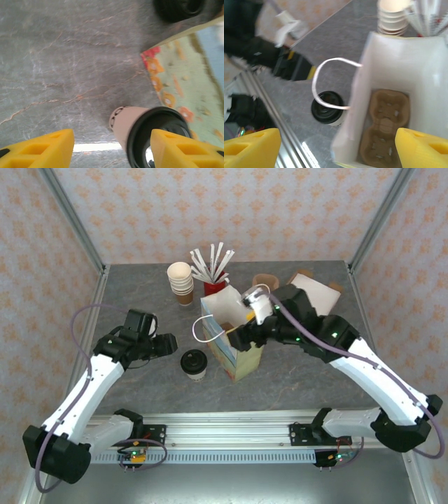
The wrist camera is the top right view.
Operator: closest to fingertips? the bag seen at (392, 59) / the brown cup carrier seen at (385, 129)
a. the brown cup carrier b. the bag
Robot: b.
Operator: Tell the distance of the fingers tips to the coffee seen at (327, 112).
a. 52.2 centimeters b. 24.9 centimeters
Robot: b.
